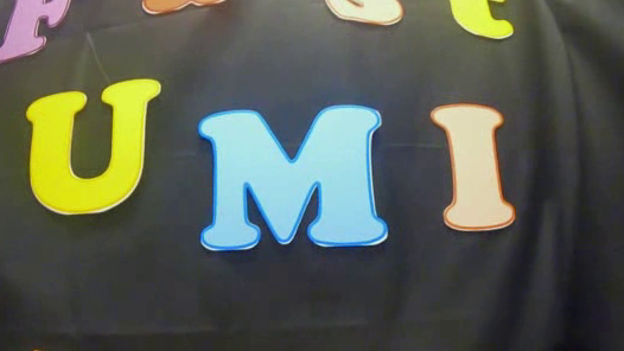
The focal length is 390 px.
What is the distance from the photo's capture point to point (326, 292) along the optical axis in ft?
2.186

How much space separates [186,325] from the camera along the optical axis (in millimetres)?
630

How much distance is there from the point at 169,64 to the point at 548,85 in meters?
0.858

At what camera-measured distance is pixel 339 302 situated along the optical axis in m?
0.664

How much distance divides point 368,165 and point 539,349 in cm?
61.3

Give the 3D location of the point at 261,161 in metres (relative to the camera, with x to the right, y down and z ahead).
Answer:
(-0.090, -0.030, 0.704)

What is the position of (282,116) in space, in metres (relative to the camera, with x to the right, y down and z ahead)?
(-0.053, -0.129, 0.727)

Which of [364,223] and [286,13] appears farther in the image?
[286,13]

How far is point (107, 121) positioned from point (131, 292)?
1.264 ft

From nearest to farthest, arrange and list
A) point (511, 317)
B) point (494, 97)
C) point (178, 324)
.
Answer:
point (178, 324), point (511, 317), point (494, 97)

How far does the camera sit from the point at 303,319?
2.141ft

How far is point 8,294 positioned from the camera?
597mm

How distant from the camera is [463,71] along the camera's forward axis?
2.597ft

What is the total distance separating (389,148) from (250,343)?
19.34 inches

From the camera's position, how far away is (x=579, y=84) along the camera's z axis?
31.44 inches

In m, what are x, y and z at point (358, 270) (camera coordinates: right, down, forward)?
(0.086, 0.195, 0.679)

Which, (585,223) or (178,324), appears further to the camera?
(585,223)

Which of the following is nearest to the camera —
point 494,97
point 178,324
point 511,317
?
point 178,324

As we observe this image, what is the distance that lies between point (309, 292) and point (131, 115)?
1.695ft

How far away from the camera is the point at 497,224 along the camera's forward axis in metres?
0.725

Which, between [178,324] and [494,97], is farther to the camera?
[494,97]

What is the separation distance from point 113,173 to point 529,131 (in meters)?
0.869

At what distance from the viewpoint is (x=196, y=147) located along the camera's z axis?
699 millimetres
